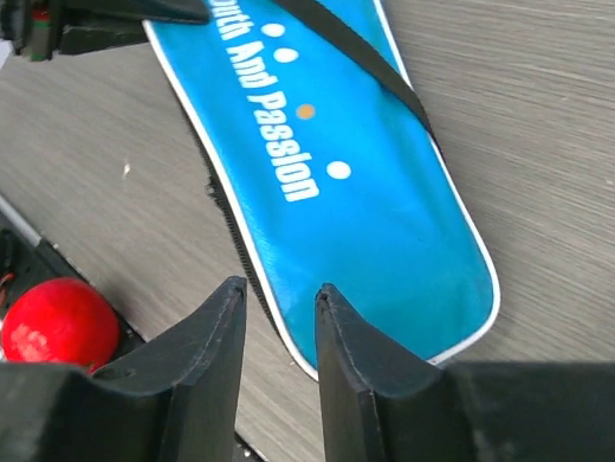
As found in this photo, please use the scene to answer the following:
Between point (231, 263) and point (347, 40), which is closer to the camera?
point (347, 40)

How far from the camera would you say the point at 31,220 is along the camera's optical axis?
45.4cm

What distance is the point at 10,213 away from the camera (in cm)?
47.0

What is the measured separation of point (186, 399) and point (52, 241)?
430mm

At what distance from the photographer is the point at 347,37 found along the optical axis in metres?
0.264

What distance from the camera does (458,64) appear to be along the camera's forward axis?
29.2cm

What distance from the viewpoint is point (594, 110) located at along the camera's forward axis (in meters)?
0.250

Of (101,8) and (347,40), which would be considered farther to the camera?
(347,40)

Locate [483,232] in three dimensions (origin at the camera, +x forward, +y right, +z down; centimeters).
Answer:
(25.9, 9.6, 0.1)

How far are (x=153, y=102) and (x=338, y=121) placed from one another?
0.778 feet

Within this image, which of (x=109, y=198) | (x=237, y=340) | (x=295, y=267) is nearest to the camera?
(x=237, y=340)

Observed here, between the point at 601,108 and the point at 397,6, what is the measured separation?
14.9 cm

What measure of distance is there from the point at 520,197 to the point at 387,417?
235 millimetres

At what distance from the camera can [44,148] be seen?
0.478 meters

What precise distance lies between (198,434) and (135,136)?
1.269ft

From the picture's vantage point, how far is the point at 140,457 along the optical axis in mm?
54

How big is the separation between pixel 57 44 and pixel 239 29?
0.313 feet

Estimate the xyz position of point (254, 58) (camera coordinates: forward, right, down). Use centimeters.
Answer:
(25.3, -2.9, -9.4)

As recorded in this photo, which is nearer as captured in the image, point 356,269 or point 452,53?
point 356,269

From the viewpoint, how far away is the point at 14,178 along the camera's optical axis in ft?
1.604

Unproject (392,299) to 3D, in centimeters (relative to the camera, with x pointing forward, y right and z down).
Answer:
(21.4, 3.8, 3.1)

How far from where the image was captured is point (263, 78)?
9.79 inches

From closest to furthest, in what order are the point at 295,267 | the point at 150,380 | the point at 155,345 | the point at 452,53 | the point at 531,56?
the point at 150,380
the point at 155,345
the point at 295,267
the point at 531,56
the point at 452,53
